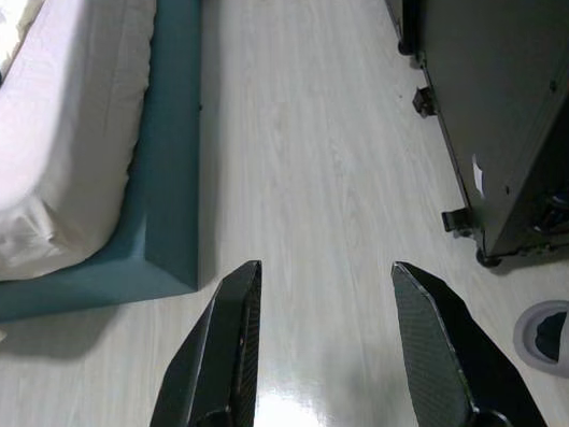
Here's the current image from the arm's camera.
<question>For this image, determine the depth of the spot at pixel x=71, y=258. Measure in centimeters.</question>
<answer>68.0 centimeters</answer>
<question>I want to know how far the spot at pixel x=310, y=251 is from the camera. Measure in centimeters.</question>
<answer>84.6 centimeters</answer>
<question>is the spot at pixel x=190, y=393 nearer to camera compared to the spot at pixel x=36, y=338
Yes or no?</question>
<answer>yes</answer>
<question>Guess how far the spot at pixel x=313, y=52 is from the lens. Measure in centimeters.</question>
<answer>109.0 centimeters</answer>
